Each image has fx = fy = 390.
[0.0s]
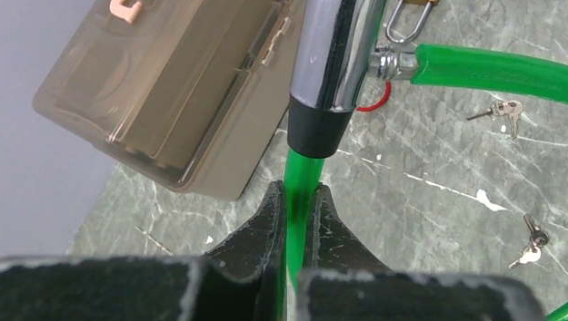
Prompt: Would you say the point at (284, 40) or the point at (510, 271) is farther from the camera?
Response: point at (284, 40)

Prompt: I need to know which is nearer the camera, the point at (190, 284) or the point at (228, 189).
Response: point at (190, 284)

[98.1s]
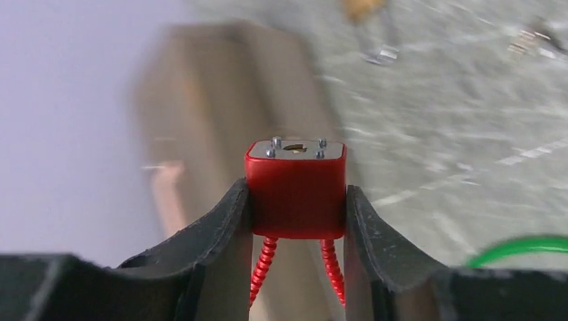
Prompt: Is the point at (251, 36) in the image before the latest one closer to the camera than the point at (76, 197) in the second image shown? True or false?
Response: True.

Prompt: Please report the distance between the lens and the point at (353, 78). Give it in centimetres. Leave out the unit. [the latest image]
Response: 53.0

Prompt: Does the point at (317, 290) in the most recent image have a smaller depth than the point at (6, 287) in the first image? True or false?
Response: False.

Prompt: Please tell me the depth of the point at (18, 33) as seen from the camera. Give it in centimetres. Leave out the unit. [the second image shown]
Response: 64.7

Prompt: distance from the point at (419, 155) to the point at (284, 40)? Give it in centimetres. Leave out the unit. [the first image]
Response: 22.0

